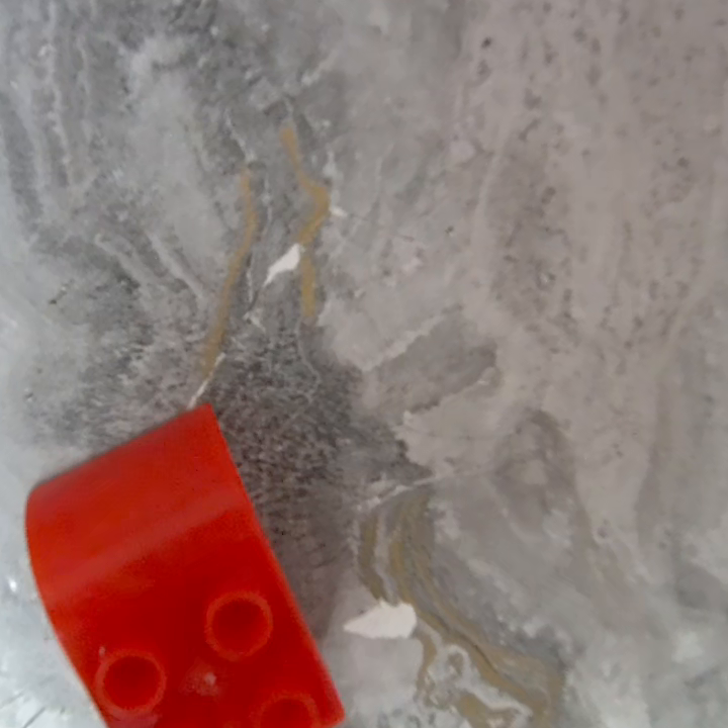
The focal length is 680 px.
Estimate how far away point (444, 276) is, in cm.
11.1
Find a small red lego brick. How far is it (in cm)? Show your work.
Location: (164, 589)
Edges: (72, 663), (280, 570)
Span in the image = sqrt((280 - 72)^2 + (663 - 570)^2) = 228 px
Physical span ≈ 3.0 cm
Distance = focal length * physical span / span in the image = 680 * 3.0 / 228 = 8.9 cm
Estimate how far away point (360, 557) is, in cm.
11.7
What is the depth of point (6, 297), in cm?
10.1
